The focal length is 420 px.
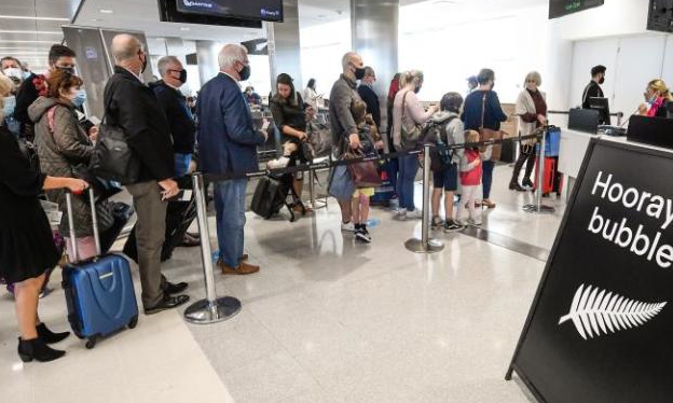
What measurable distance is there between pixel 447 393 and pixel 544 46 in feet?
29.0

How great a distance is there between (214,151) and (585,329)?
2.61m

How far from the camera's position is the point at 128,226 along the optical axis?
190 inches

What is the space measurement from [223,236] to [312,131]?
1481mm

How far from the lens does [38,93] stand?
3232 mm

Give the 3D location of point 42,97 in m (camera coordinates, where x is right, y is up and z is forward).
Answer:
(-2.00, 0.72, 2.91)

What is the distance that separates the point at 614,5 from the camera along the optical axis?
747 centimetres

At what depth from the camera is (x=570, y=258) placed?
178cm

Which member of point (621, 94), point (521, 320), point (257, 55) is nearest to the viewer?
point (521, 320)

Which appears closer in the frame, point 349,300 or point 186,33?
point 349,300

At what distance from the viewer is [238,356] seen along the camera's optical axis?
8.20ft

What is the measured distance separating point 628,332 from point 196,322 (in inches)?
94.0

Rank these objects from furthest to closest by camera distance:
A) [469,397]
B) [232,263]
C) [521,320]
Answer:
[232,263] → [521,320] → [469,397]

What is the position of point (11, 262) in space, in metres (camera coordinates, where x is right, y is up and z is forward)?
(-1.67, -0.31, 2.25)

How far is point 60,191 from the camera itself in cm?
308

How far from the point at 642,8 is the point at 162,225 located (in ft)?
27.9

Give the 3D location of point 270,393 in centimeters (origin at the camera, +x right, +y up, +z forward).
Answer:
(-33, -95, 218)

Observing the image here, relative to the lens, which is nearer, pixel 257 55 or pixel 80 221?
pixel 80 221

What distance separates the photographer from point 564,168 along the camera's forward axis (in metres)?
4.38

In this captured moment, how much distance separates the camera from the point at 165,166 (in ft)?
8.68

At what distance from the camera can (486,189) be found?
499 centimetres

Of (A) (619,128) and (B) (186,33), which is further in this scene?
(B) (186,33)

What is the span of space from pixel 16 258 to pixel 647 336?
9.20ft
